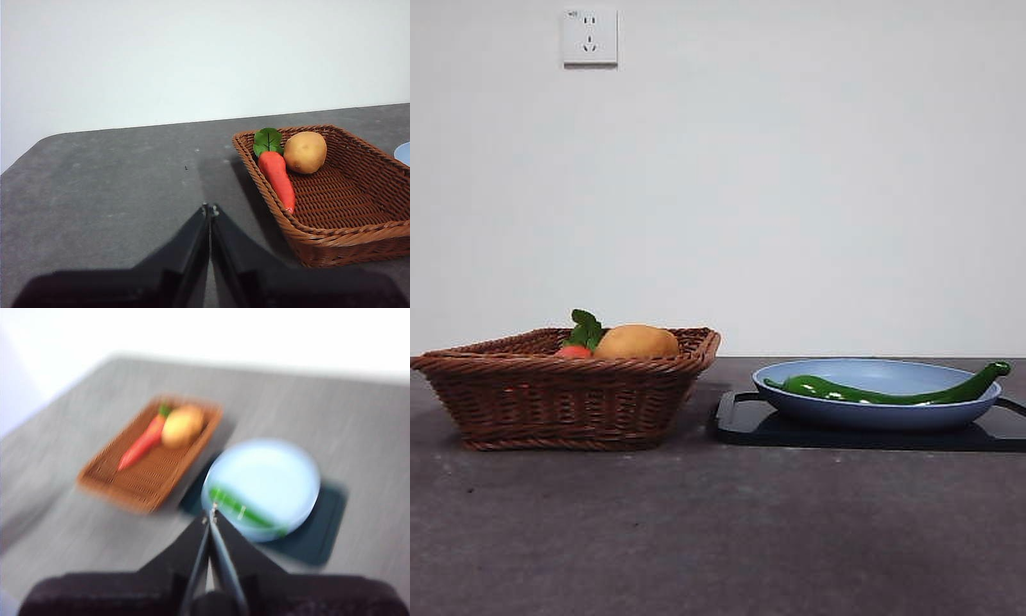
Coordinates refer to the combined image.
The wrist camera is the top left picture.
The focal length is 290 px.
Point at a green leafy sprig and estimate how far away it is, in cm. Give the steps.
Pixel: (268, 138)
Opposite edges: (253, 144), (280, 140)
Apparent size = sqrt((280 - 253)^2 + (144 - 140)^2) = 27 px
Real size ≈ 4.6 cm
Depth = focal length * real size / apparent size = 290 * 4.6 / 27 = 49.4 cm
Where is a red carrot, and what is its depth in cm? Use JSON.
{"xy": [277, 180], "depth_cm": 39.3}
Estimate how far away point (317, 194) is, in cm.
41.0
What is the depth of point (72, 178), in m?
0.518
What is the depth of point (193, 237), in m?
0.097
